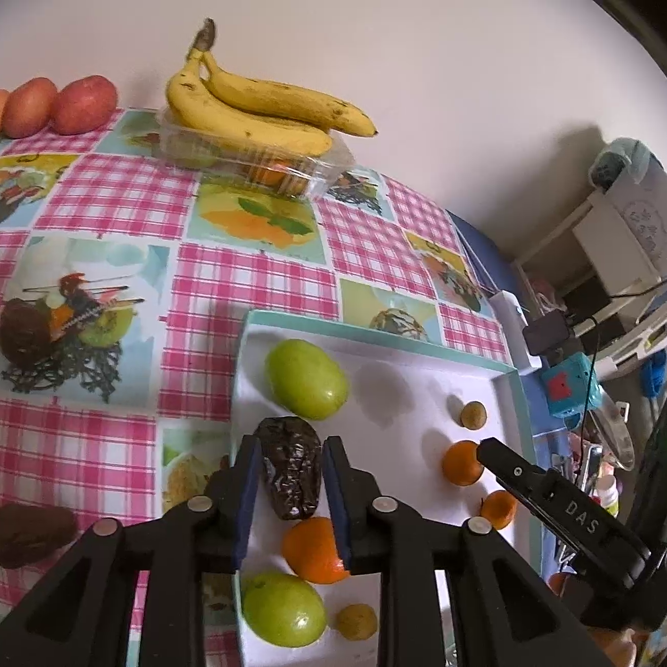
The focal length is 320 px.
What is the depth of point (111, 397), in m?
0.154
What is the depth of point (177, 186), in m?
0.232
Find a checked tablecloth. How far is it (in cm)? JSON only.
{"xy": [78, 288], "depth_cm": 16.7}
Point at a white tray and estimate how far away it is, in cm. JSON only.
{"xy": [406, 359], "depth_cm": 23.8}
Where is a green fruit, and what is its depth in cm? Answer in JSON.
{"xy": [306, 378], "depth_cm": 16.4}
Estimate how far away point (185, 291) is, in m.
0.196
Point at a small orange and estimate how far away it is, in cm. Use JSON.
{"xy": [461, 463], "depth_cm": 19.8}
